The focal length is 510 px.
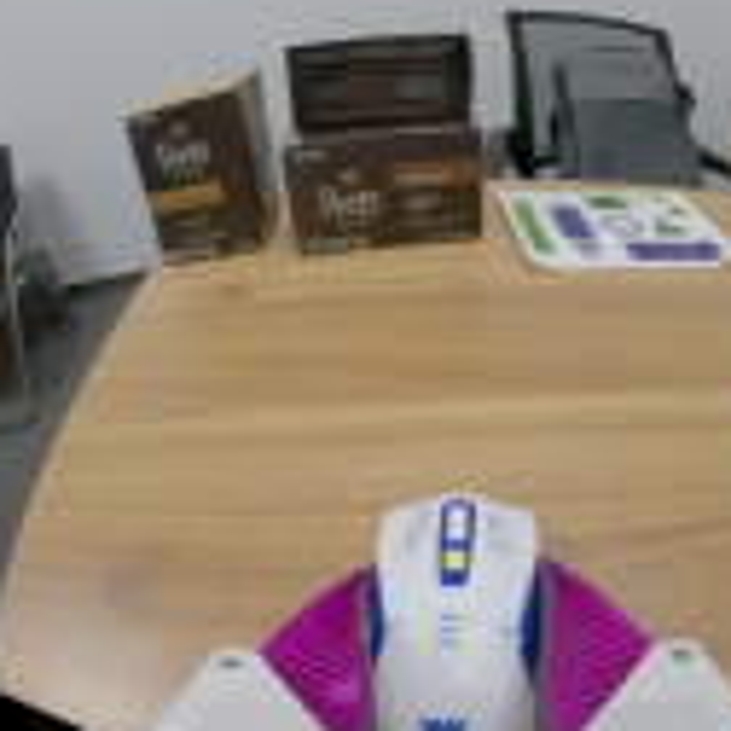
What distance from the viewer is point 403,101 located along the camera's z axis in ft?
1.080

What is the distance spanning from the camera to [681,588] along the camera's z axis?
0.569 feet

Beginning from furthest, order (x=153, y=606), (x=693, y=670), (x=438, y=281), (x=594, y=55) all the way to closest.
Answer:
1. (x=594, y=55)
2. (x=438, y=281)
3. (x=153, y=606)
4. (x=693, y=670)

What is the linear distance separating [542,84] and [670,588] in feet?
3.685

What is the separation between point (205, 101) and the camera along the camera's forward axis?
0.332 m

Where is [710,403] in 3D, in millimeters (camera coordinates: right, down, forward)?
(197, 21, 244)

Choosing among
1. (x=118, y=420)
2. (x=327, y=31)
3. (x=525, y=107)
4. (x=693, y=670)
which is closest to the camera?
(x=693, y=670)

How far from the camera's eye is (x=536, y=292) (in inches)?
13.35

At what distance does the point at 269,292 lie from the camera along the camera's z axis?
14.94 inches

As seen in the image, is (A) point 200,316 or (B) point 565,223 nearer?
(A) point 200,316

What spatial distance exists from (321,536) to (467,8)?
1533 millimetres

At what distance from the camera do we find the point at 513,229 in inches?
15.83

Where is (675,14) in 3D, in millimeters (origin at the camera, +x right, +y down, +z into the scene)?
(926, -1145, 1083)

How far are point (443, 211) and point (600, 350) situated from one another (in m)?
0.166

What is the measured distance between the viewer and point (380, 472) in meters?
0.248

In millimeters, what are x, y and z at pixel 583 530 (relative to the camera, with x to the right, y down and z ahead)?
(96, 75, 206)

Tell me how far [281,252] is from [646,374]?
30.2cm

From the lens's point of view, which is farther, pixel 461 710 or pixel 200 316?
pixel 200 316

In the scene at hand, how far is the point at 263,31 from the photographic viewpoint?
4.224 ft

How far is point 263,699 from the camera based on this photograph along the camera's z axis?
8.4cm

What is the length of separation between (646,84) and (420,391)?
3.403ft

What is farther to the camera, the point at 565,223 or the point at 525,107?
the point at 525,107

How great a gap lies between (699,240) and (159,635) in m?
0.485
